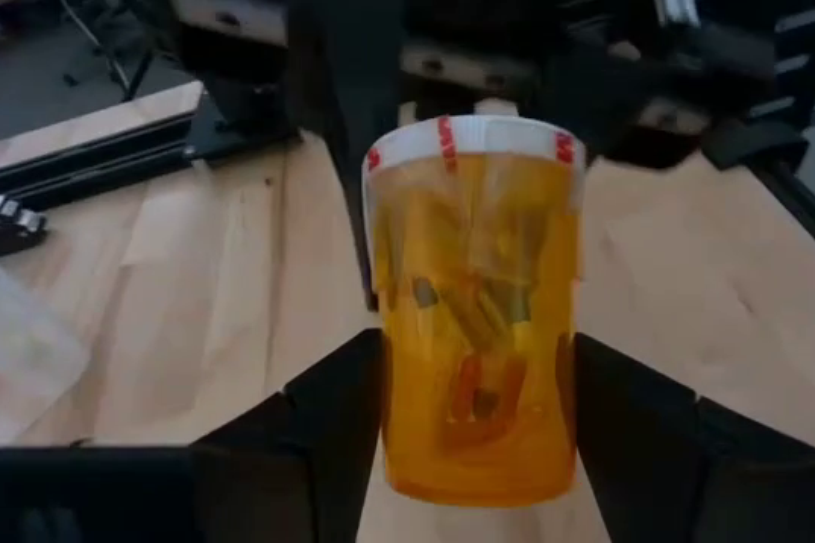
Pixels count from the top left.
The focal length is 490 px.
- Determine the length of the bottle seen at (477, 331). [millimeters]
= 72
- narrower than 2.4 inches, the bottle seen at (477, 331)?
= yep
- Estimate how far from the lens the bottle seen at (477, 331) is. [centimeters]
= 9.0
